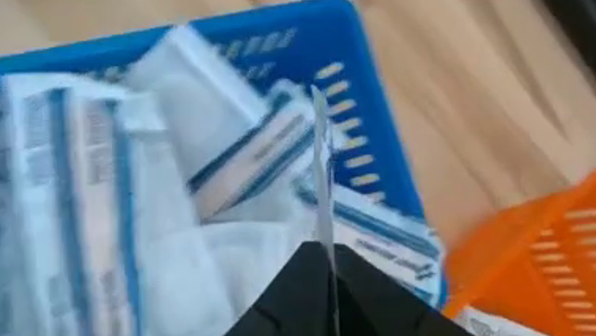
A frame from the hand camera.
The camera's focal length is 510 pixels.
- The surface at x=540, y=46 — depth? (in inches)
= 11.6
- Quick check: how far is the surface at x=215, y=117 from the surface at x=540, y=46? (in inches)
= 8.9
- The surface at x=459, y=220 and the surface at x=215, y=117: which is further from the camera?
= surface at x=459, y=220
